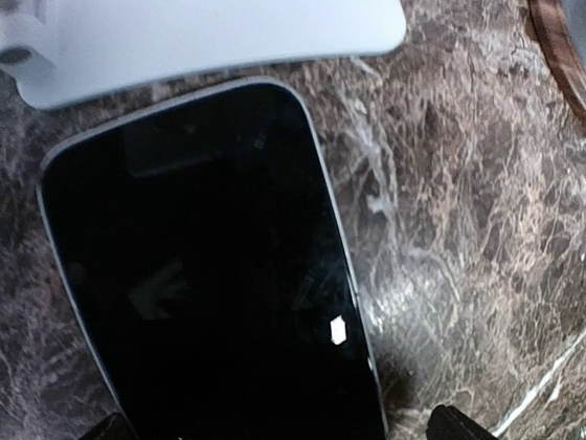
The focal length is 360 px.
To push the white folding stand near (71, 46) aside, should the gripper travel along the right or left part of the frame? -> Left.
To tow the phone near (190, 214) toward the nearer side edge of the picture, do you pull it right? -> No.
